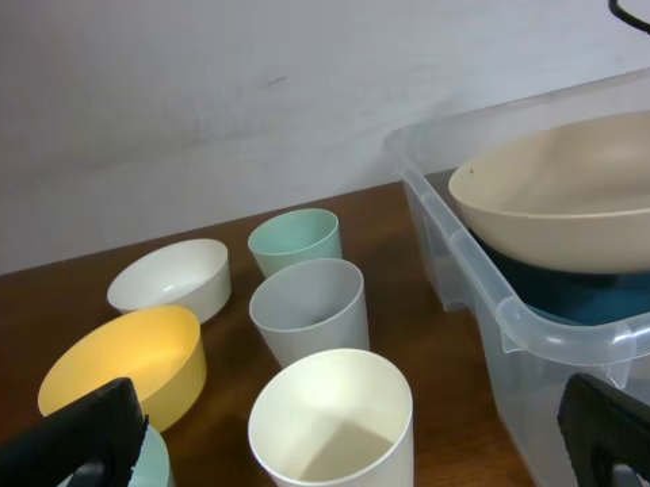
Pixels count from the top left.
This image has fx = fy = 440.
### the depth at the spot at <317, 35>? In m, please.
0.53 meters.

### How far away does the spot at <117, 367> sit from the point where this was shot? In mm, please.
389 millimeters.

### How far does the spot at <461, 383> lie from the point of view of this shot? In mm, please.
298 millimeters.

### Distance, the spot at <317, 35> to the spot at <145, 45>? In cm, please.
20 centimeters.

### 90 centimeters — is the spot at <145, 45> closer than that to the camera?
Yes.

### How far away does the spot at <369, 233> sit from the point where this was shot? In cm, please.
51 centimeters.

